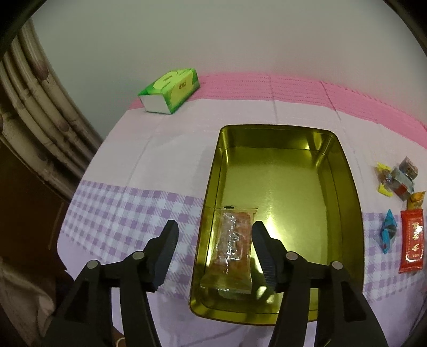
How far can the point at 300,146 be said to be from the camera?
23.2 cm

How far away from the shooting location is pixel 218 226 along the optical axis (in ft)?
0.595

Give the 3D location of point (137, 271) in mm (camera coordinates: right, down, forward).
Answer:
(-36, 43, 62)

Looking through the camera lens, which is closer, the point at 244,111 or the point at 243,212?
the point at 243,212

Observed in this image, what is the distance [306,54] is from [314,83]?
3.56 inches

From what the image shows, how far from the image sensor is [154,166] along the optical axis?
0.279 metres

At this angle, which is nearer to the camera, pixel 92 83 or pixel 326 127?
pixel 326 127

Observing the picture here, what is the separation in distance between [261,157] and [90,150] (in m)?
1.013

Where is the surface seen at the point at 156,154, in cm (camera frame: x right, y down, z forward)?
(-10.6, -5.0, 29.4)

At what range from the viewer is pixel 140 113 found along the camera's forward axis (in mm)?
398

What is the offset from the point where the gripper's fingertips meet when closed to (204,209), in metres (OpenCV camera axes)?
(-0.009, -0.004, 0.037)

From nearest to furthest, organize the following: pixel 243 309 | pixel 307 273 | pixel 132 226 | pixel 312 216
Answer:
pixel 307 273 < pixel 243 309 < pixel 312 216 < pixel 132 226

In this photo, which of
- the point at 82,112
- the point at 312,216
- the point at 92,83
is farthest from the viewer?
the point at 82,112

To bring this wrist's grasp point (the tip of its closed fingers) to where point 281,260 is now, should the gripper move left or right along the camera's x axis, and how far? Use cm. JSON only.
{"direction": "right", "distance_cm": 3.5}

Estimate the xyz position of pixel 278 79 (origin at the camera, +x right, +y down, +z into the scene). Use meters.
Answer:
(0.183, -0.283, 0.373)

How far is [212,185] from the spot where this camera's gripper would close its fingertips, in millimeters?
66

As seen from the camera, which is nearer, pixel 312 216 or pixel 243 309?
pixel 243 309

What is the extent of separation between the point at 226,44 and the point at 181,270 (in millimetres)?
524

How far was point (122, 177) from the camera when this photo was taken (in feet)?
0.925

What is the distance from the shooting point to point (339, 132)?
247mm

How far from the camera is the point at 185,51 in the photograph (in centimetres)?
38.1

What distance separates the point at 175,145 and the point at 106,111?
2.169ft

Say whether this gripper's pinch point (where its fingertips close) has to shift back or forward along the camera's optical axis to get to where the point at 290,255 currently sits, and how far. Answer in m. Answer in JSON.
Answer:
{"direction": "back", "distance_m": 0.057}

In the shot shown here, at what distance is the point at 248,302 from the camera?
0.476 ft

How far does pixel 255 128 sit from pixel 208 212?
0.135 meters

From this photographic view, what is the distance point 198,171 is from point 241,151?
7.5 cm

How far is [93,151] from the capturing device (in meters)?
0.828
